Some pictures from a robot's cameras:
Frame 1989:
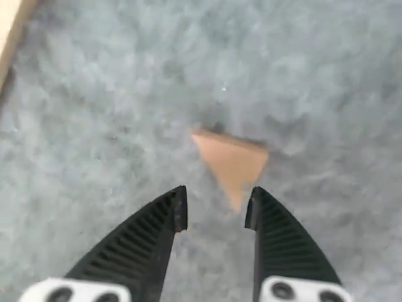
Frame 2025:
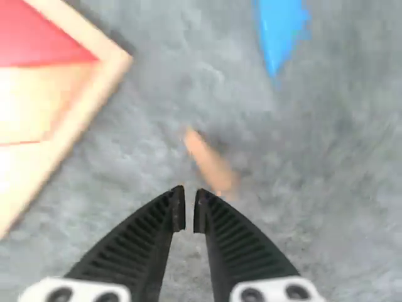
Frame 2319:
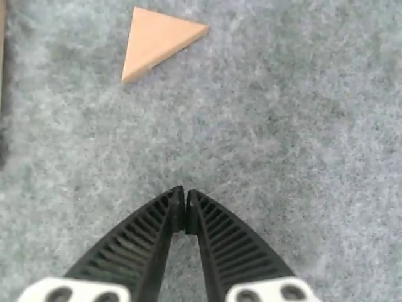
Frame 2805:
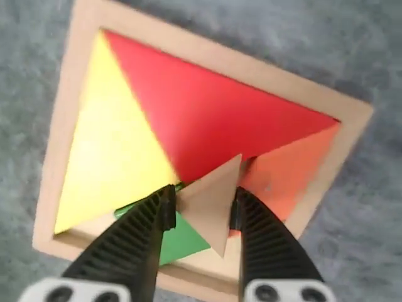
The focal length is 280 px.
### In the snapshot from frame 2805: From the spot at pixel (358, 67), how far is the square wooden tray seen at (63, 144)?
I'd say 12.9 cm.

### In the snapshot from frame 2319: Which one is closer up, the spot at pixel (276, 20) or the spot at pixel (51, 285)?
The spot at pixel (51, 285) is the nearer one.

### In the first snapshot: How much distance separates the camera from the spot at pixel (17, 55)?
11.4 cm or so.

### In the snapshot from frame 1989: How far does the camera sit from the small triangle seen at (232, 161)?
It's about 13.1 cm away.

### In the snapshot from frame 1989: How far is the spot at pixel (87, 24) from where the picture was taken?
10.9 cm from the camera.

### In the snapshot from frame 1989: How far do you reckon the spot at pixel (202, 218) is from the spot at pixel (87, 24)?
That's roughly 10.2 cm.

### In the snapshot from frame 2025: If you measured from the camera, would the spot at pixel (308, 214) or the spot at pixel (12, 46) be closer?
Should be the spot at pixel (12, 46).

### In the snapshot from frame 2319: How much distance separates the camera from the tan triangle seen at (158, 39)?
Close to 13.0 cm.

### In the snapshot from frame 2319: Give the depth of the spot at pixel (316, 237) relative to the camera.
Looks like 14.2 cm.

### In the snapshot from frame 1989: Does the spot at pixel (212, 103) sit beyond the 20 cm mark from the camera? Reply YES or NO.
NO

